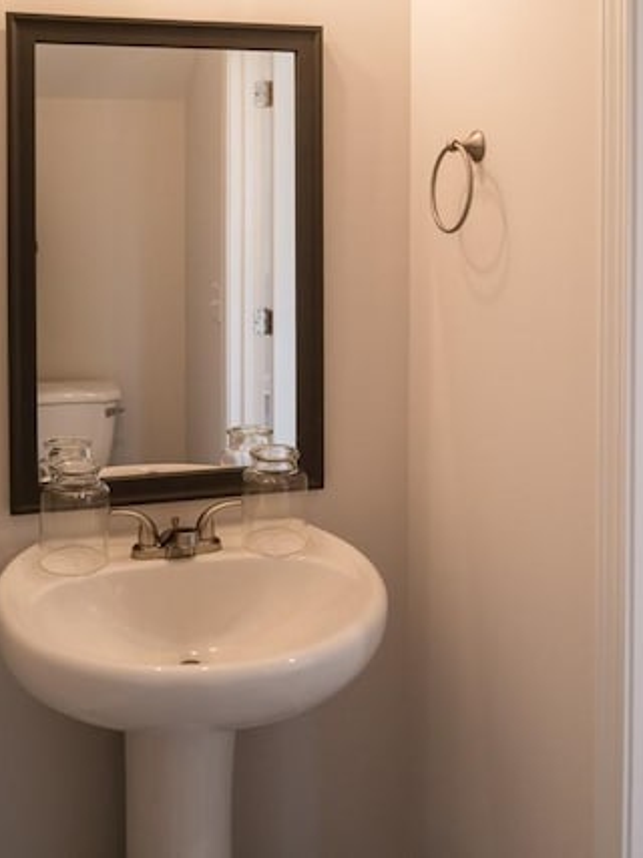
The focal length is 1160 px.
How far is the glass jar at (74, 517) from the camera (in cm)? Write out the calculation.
Edge pixels: (74, 458), (74, 576)
Actual span ≈ 19.6 cm
Apparent span = 576 − 458 = 118 px
Depth = focal length × actual span ÷ apparent span = 1160 × 19.6 ÷ 118 = 192.7 cm
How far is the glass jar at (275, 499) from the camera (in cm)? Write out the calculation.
Edge pixels: (274, 442), (272, 556)
Actual span ≈ 20.4 cm
Apparent span = √((274 − 272)² + (556 − 442)²) = 114 px
Depth = focal length × actual span ÷ apparent span = 1160 × 20.4 ÷ 114 = 207.6 cm
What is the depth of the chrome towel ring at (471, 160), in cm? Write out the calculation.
Edge pixels: (472, 131), (444, 234)
Actual span ≈ 17.4 cm
Apparent span = √((472 − 444)² + (234 − 131)²) = 107 px
Depth = focal length × actual span ÷ apparent span = 1160 × 17.4 ÷ 107 = 188.6 cm
